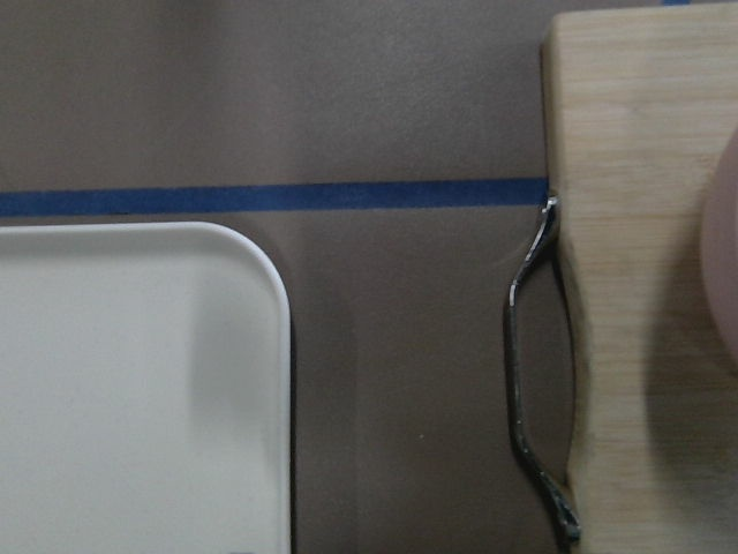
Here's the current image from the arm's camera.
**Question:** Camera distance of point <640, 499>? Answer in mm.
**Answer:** About 169 mm

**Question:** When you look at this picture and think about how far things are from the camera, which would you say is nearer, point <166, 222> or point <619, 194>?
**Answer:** Point <619, 194>

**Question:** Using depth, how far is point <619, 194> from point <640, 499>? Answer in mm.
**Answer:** About 98 mm

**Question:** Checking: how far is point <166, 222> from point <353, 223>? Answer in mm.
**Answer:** About 73 mm

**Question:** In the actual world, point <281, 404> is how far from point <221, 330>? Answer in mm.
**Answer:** About 37 mm

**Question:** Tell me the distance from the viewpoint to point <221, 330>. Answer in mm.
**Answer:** About 202 mm

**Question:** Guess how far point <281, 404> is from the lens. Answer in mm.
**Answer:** About 192 mm

